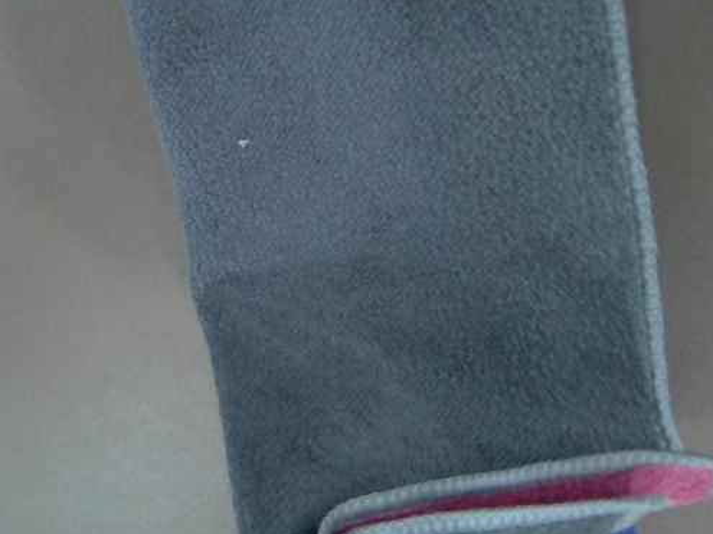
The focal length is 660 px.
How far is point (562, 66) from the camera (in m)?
0.17
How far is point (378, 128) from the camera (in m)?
0.19
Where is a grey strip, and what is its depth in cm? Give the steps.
Pixel: (380, 232)
Opposite edges: (187, 241), (640, 148)
Apparent size = sqrt((640 - 187)^2 + (241 - 148)^2) = 462 px
True size ≈ 13.2 cm
Distance from the camera = focal length * true size / apparent size = 660 * 13.2 / 462 = 18.9 cm
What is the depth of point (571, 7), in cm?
16.5
